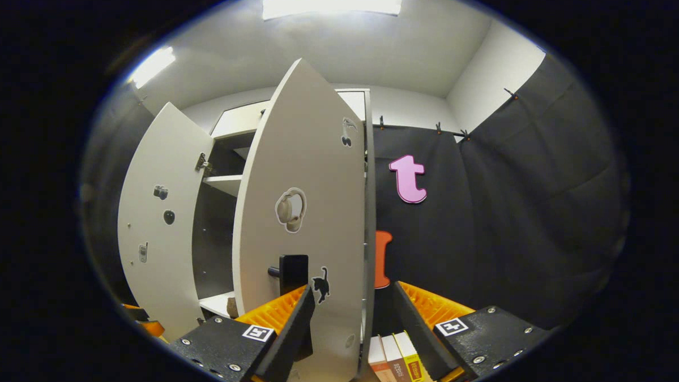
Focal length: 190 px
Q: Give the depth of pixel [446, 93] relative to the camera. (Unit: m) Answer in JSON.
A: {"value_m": 1.674}
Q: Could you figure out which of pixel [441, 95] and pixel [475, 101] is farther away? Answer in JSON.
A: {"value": "pixel [441, 95]"}
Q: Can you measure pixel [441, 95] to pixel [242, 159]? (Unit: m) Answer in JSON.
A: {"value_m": 2.379}
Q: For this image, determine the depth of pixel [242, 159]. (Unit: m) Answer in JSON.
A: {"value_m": 0.663}
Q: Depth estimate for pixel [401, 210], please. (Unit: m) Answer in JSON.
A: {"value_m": 0.752}
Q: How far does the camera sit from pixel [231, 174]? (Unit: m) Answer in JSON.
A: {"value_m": 0.601}
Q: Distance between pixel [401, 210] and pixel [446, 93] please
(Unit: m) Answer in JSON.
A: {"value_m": 2.100}
